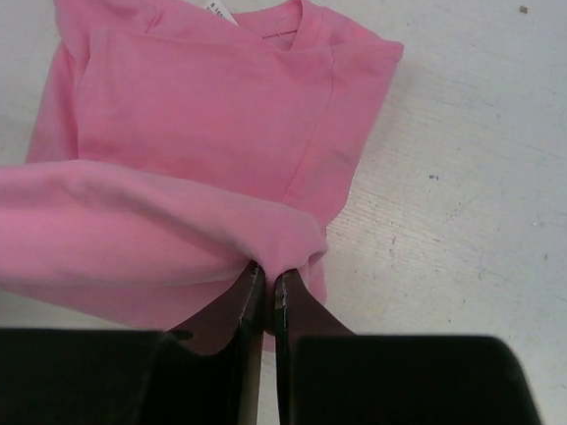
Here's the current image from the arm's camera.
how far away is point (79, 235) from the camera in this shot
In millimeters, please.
Close to 175 millimeters.
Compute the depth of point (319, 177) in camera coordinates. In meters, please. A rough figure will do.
Looks like 0.27 meters.
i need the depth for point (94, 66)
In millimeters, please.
Approximately 280 millimeters.
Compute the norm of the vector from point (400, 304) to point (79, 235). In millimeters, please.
Roughly 208 millimeters.
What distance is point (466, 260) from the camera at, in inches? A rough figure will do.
Point (466, 260) sits about 11 inches away.
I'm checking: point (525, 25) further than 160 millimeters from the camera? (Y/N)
Y
